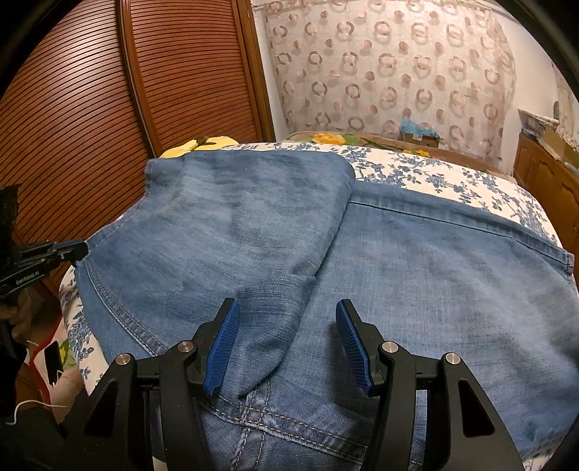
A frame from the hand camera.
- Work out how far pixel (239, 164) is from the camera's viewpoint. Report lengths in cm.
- Around 21.5 cm
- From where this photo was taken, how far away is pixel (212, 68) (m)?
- Around 0.785 m
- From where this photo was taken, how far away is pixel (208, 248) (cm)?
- Around 16.8 cm
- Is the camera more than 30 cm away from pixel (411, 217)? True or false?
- False
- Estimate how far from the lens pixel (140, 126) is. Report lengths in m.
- Around 0.650 m
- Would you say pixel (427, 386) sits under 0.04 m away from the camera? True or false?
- False
